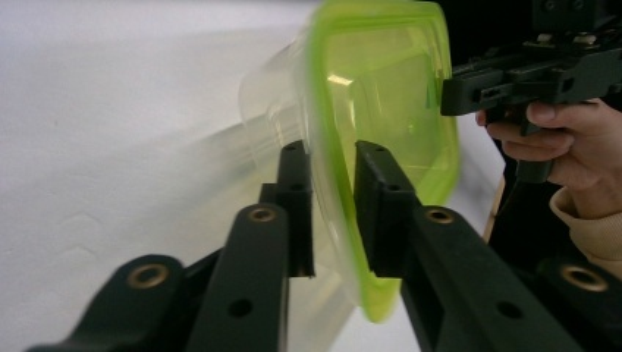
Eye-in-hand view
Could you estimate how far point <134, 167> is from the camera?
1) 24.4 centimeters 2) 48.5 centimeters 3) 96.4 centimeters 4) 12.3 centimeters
4) 12.3 centimeters
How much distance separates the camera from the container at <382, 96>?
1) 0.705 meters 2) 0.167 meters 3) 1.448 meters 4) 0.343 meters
2) 0.167 meters
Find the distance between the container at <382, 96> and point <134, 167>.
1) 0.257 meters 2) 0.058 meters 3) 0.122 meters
3) 0.122 meters
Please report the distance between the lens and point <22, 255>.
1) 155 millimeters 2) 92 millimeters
2) 92 millimeters
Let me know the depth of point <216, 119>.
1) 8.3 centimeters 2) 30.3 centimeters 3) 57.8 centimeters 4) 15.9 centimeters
4) 15.9 centimeters
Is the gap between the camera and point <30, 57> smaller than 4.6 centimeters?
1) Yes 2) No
2) No
